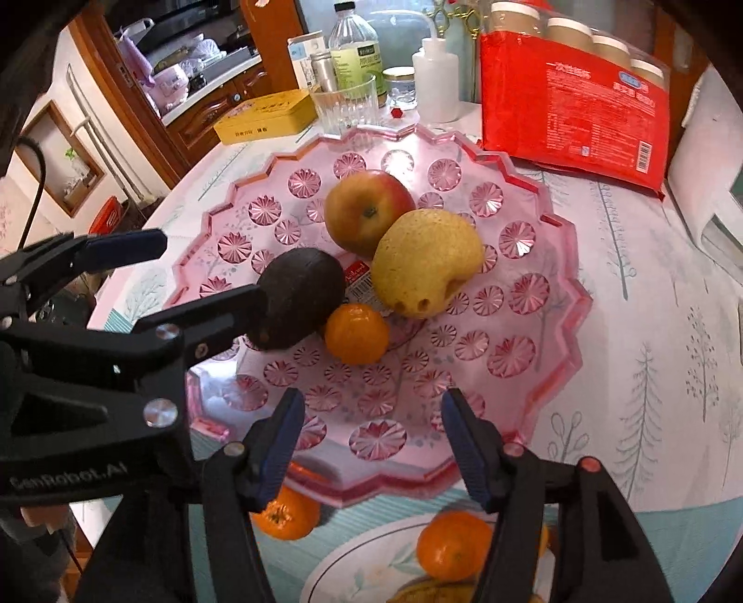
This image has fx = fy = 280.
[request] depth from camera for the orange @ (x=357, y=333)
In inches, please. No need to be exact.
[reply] Depth: 6 inches.
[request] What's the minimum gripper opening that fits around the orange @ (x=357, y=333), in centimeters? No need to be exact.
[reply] About 4 centimeters across.
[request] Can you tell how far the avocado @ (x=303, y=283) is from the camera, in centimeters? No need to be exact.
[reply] Around 17 centimeters.
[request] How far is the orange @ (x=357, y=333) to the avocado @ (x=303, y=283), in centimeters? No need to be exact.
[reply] They're about 4 centimeters apart.
